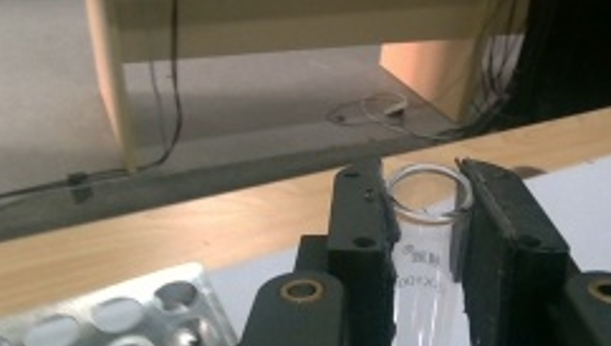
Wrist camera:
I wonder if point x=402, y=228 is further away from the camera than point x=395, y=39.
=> No.
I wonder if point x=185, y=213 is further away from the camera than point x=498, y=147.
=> No.
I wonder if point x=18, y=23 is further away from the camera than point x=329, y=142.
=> Yes.
